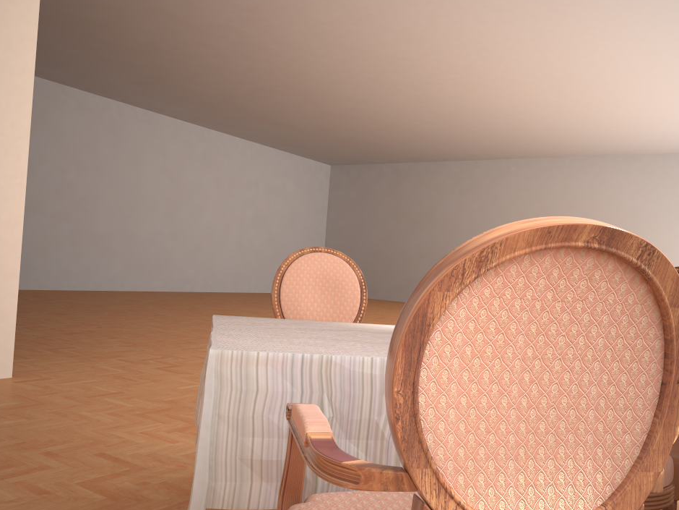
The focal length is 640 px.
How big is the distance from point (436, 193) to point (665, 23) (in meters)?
10.4

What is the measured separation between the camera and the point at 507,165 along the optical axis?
16825 mm

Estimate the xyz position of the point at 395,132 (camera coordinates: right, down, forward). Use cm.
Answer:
(127, -278, 1455)

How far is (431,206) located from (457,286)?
17.5 metres

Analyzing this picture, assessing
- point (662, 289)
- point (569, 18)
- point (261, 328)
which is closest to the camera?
point (662, 289)

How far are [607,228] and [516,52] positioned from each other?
894 cm

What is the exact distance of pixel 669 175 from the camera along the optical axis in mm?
14660

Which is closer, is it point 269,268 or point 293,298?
point 293,298

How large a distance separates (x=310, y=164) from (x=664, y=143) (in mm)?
9506

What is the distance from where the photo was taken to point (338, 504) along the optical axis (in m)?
1.14

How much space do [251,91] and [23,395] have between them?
30.2 ft

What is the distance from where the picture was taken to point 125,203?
1382cm

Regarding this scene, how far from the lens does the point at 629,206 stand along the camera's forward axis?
49.5ft

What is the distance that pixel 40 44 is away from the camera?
1012cm

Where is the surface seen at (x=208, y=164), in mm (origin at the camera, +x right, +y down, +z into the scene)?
(-3219, -2214, 15757)

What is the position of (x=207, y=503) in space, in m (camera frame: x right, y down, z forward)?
(-0.25, 0.48, 1.22)

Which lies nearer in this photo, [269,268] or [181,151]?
[181,151]

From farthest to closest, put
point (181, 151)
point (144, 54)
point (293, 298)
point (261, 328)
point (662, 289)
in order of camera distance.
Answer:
point (181, 151), point (144, 54), point (293, 298), point (261, 328), point (662, 289)

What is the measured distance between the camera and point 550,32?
8122 millimetres

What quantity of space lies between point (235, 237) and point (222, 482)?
1568cm

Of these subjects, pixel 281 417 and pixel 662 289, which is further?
pixel 281 417

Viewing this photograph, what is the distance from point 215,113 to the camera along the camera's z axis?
14.0m

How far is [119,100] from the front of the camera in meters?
13.5
